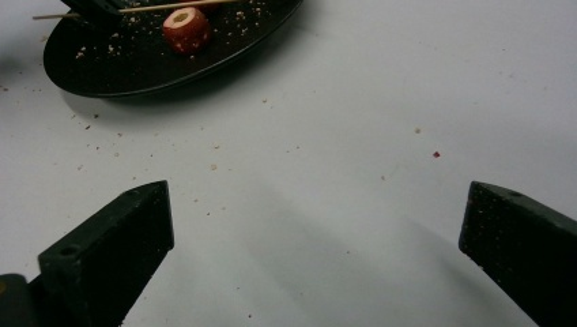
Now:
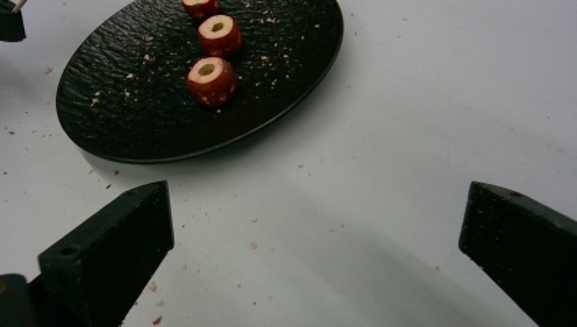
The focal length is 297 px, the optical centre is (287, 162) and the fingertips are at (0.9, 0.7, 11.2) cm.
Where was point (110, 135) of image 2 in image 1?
[90, 80]
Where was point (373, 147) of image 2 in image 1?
[334, 82]
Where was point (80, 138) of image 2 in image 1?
[62, 81]
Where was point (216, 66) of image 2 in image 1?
[189, 14]
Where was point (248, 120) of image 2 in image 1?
[215, 58]
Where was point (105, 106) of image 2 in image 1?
[88, 58]
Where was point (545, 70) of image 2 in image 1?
[504, 10]
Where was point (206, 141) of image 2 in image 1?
[174, 76]
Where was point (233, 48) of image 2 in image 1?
[210, 6]
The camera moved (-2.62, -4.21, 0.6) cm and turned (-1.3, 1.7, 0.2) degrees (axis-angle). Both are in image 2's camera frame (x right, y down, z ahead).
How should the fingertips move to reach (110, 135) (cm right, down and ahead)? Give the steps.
Match in image 1: (90, 80)
Lens distortion: small
Corrected for the turn = (90, 80) rotated by (1.3, -1.7, -0.2) degrees = (75, 72)
Parallax in y = 72 − 135 = -63 px
Pixels from centre = 72 − 162 = -90 px
Depth = (focal length × move down − pixels from centre × move ahead) ÷ parallax = (297 × (-4.21) − (-90) × 0.6) ÷ (-63) = (-1250.37 − (-54)) ÷ (-63) = -1196.37 ÷ (-63) = 19.0 cm
Right of the camera = (x − centre x) × depth ÷ focal length = (110 − 287) × 19.0 ÷ 297 = -11.3 cm
Down from the camera = (y − centre y) × depth ÷ focal length = (135 − 162) × 19.0 ÷ 297 = -1.7 cm
Offset = (right, down, depth) − fingertips = (-11.3, -1.7, 19.0) − (0.9, 0.7, 11.2) = (-12.2, -2.4, 7.8) cm
Would the fingertips close on that exact spot? no
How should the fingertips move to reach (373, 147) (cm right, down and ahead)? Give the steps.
Match in image 1: (334, 82)
Lens distortion: small
Corrected for the turn = (334, 82) rotated by (1.3, -1.7, -0.2) degrees = (325, 75)
Parallax in y = 75 − 147 = -72 px
Pixels from centre = 75 − 162 = -87 px
Depth = (focal length × move down − pixels from centre × move ahead) ÷ parallax = (297 × (-4.21) − (-87) × 0.6) ÷ (-72) = (-1250.37 − (-52.2)) ÷ (-72) = -1198.17 ÷ (-72) = 16.6 cm
Right of the camera = (x − centre x) × depth ÷ focal length = (373 − 287) × 16.6 ÷ 297 = 4.8 cm
Down from the camera = (y − centre y) × depth ÷ focal length = (147 − 162) × 16.6 ÷ 297 = -0.8 cm
Offset = (right, down, depth) − fingertips = (4.8, -0.8, 16.6) − (0.9, 0.7, 11.2) = (3.9, -1.5, 5.4) cm
Would the fingertips close on that exact spot? no
